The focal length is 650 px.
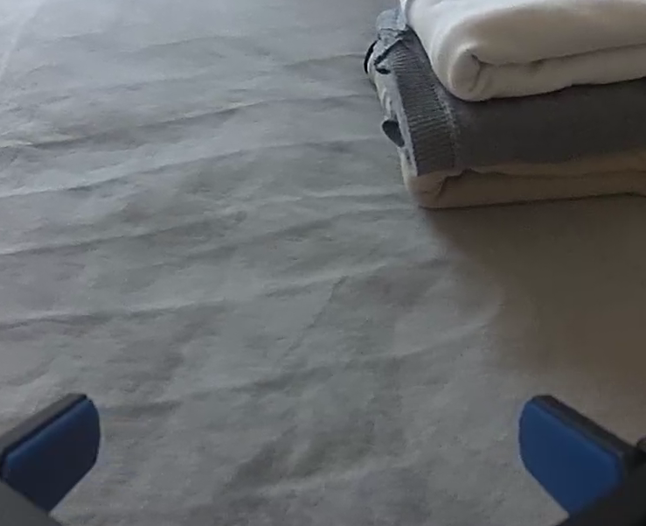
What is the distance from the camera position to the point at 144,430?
0.281 meters

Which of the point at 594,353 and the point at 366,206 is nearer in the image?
the point at 594,353

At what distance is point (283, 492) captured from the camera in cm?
26.4

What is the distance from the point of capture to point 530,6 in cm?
31.7

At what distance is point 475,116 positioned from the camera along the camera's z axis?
0.334 metres

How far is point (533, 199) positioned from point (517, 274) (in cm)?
6.5

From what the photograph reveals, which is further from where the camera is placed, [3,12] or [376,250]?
[3,12]

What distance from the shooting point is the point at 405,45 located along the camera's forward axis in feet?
1.188

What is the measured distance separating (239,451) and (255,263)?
0.116m

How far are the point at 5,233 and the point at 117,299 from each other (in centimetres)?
10.2

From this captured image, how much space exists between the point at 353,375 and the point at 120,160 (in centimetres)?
22.9

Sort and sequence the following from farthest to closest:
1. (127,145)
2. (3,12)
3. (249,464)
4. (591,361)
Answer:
(3,12), (127,145), (591,361), (249,464)

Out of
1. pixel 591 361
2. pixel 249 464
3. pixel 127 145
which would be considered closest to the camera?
pixel 249 464

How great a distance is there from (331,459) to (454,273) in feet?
0.434

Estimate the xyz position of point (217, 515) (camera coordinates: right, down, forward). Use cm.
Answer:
(-4.3, 10.5, 25.4)

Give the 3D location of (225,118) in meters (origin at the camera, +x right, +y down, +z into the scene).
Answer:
(-0.070, -0.103, 0.459)

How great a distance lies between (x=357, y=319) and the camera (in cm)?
33.2

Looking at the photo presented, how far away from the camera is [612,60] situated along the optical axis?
0.328 m

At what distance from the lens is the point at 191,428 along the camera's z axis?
0.933 ft

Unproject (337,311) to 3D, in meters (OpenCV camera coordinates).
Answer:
(0.008, 0.025, 0.336)

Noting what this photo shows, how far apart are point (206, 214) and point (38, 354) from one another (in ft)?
0.431

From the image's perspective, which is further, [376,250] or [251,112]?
[251,112]

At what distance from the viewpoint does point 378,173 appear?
1.362 feet
